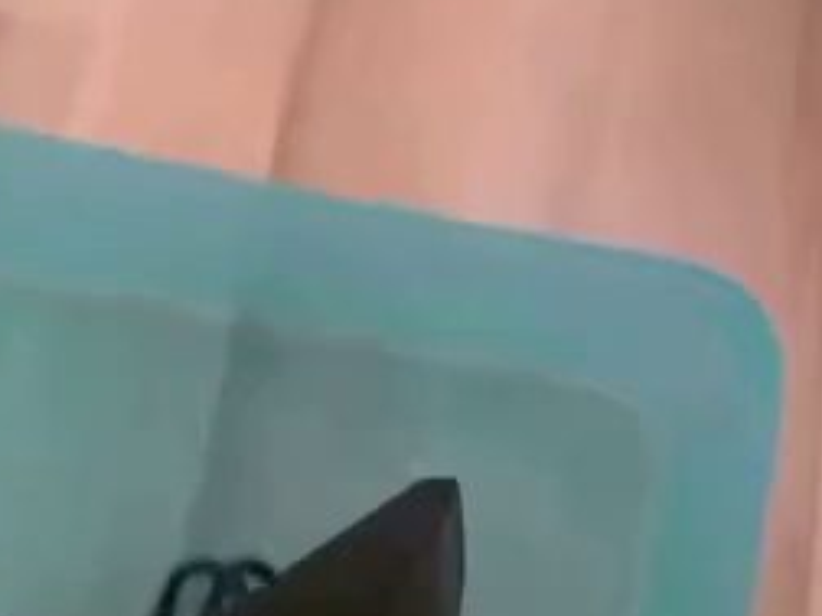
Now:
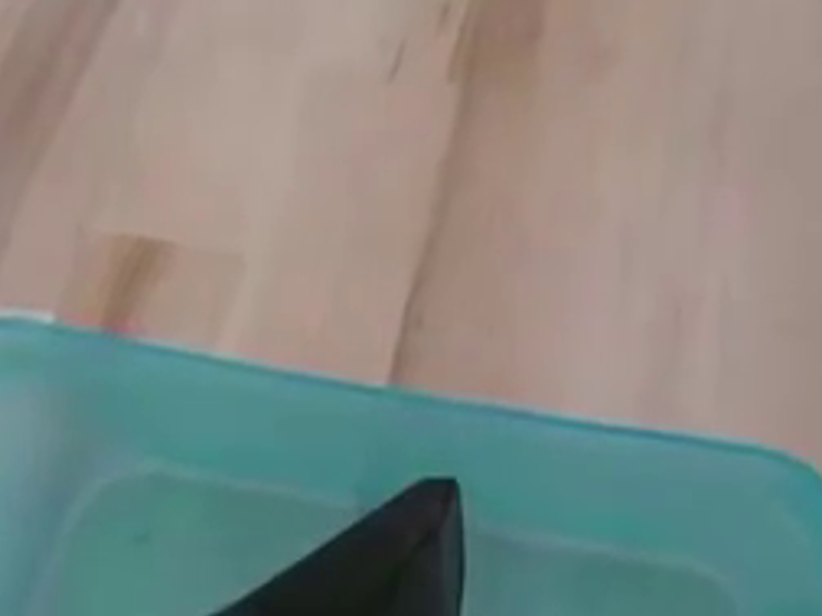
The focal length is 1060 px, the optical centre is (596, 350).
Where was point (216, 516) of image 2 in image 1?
[74, 327]
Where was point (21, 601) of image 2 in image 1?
out of view
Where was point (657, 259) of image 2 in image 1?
[566, 57]
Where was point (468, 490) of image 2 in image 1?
[360, 303]
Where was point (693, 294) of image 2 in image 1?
[604, 98]
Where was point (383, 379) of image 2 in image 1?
[263, 172]
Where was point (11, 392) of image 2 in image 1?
out of view
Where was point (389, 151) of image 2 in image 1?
out of view
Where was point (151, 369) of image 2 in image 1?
out of view
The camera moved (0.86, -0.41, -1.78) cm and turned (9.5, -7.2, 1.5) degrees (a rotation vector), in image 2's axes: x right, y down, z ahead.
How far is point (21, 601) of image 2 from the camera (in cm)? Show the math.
Match in image 1: out of view, so can't triangulate
Depth ≈ 25.0 cm
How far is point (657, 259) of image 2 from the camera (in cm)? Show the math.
Match in image 1: (566, 57)
Lens distortion: small
Corrected for the turn = (566, 57) rotated by (-9.5, 7.2, -1.5) degrees = (693, 238)
Disparity in x = 693 - 657 = 36 px
Pixels from centre = 693 - 596 = 97 px
Depth = (focal length × move right - pixels from centre × move ahead) / disparity = (1060 × 0.86 - 97 × (-1.78)) / 36 = (911.6 - (-172.66)) / 36 = 1084.26 / 36 = 30.1 cm
